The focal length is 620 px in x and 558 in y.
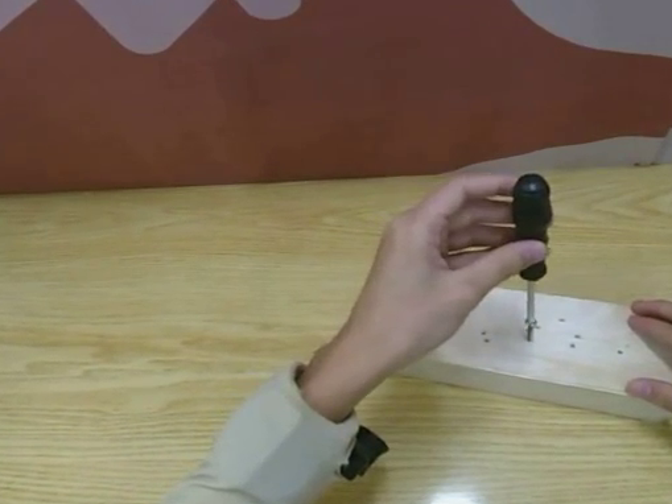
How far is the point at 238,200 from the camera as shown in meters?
0.650

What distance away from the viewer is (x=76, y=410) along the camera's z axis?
0.512 metres

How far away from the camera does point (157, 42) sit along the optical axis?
18.59 inches

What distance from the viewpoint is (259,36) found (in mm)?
465

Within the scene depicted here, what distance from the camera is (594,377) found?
0.427 metres

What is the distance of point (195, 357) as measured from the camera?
0.528 m

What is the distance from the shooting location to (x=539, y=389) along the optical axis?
1.497 feet

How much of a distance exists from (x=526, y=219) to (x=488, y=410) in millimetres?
199

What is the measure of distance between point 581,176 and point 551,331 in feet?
0.752

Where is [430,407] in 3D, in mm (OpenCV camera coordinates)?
(71, 128, 466)

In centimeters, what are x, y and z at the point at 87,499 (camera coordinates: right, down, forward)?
(-18.2, 20.1, 46.3)

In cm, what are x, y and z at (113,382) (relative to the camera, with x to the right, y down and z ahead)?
(-18.5, 12.0, 52.3)

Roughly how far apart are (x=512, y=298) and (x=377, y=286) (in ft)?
0.596

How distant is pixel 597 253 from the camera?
541 millimetres

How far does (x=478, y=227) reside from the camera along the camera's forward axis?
36.3 centimetres
